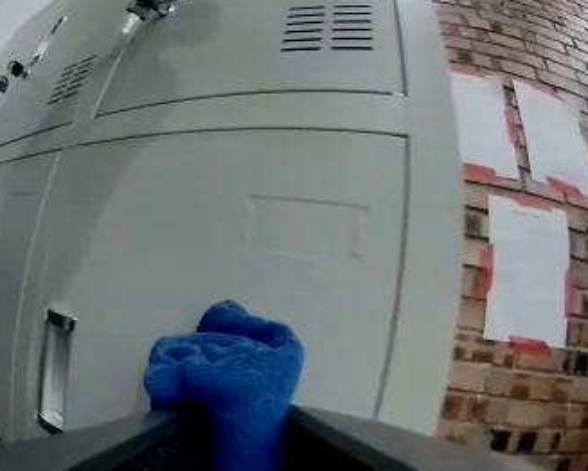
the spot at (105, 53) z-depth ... 23.6 centimetres
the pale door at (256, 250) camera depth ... 14.3 centimetres
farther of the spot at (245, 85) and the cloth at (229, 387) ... the spot at (245, 85)
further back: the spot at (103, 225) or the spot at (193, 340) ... the spot at (103, 225)
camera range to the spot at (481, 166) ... 56.2 centimetres
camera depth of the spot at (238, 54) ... 19.0 centimetres
